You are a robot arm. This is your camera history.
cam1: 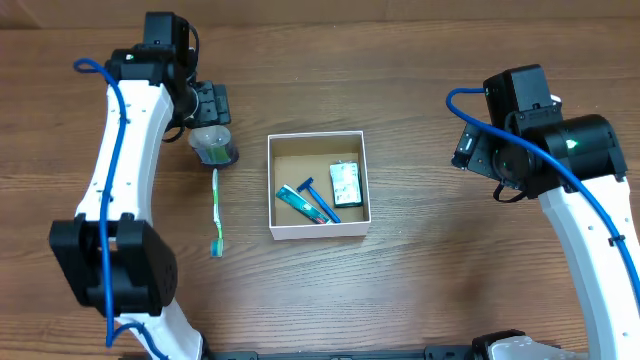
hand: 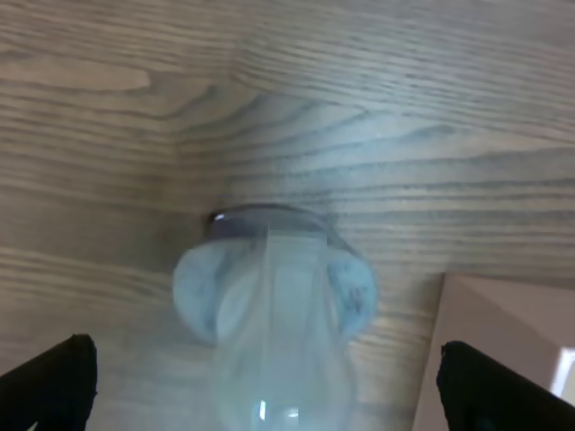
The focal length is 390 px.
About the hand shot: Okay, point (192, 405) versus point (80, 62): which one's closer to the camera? Point (80, 62)
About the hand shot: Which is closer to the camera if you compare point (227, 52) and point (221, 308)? Point (221, 308)
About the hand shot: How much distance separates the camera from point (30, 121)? 22.9 cm
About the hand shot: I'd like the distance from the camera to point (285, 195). 24.4 cm
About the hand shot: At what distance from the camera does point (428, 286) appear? 25.8 cm
